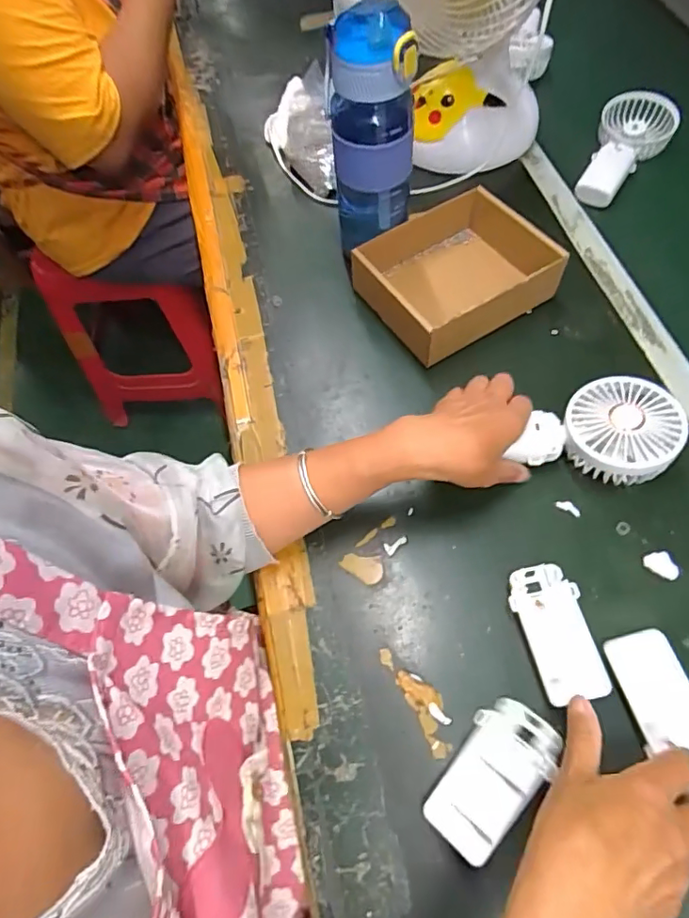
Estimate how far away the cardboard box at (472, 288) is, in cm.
53.5
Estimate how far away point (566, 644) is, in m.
0.38
